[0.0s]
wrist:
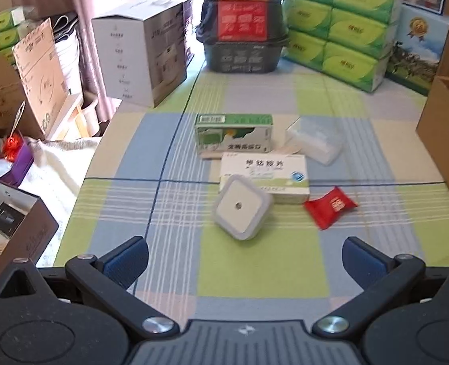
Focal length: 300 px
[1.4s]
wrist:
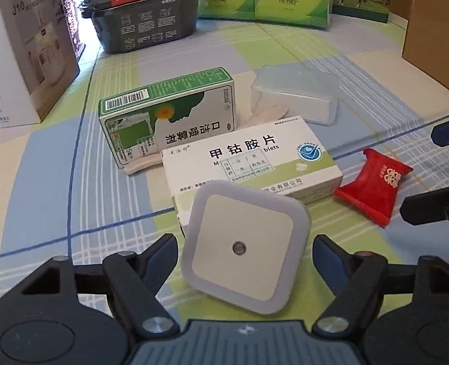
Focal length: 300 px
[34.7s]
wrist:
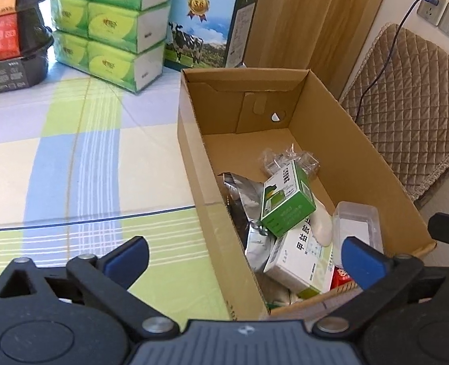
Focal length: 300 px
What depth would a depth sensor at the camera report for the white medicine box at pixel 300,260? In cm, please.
30.4
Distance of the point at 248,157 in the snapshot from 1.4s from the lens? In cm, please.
21.9
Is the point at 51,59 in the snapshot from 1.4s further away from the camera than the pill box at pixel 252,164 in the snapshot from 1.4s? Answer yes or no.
yes
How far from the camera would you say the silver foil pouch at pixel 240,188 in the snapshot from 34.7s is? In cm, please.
36.4
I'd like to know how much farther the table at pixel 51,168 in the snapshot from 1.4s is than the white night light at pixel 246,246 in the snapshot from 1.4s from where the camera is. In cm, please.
11.2
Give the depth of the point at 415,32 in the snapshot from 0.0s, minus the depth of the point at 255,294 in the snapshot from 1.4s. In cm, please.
36.6
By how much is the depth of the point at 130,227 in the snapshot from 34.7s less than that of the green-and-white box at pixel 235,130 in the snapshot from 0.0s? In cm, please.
5.9
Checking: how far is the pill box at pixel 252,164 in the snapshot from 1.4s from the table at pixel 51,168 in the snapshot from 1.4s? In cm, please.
20.0
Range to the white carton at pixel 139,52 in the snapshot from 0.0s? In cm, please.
47.8
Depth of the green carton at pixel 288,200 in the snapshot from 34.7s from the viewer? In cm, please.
31.2
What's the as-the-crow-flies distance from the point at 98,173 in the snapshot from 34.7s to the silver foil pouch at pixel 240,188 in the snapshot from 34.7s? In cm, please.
21.7
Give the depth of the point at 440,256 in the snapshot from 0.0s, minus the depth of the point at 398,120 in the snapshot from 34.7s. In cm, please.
-39.1
